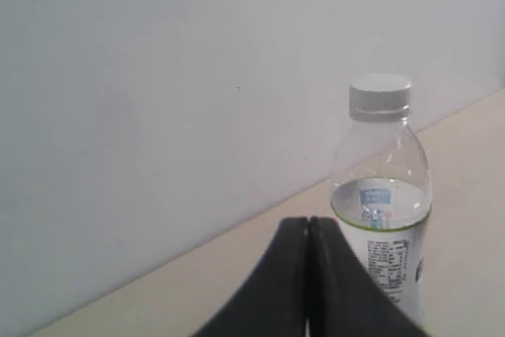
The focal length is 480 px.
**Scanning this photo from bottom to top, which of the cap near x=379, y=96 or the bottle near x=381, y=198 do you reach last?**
The cap

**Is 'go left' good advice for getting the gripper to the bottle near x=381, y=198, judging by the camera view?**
No

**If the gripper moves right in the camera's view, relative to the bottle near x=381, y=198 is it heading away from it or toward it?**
Toward it

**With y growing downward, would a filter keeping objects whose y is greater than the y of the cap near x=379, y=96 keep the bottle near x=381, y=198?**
Yes

